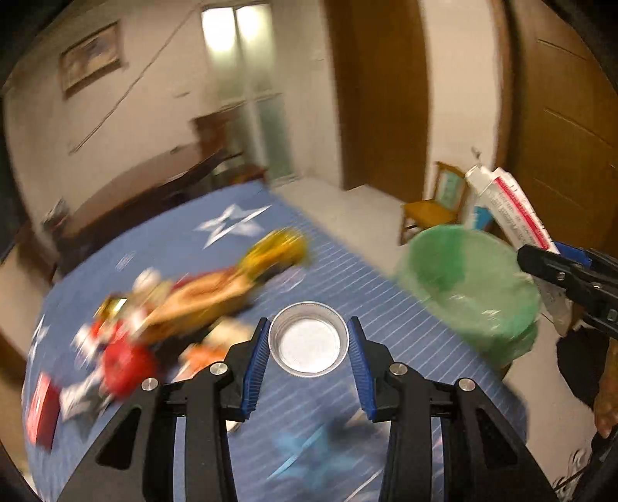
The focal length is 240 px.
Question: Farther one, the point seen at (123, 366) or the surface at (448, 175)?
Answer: The surface at (448, 175)

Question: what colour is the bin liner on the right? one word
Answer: Green

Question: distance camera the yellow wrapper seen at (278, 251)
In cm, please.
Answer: Approx. 31.9 centimetres

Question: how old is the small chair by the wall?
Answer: Can't tell its age from a photo.

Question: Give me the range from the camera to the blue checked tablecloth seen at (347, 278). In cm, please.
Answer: Approx. 30.7 centimetres

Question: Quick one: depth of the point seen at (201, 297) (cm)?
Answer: Approx. 24.2 centimetres

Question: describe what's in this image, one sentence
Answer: A gripper holds a small round silver-rimmed object over a cluttered table with a star-patterned cloth, while a second gripper on the right holds a white and red package near a lined bin.

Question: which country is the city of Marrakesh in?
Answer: Morocco

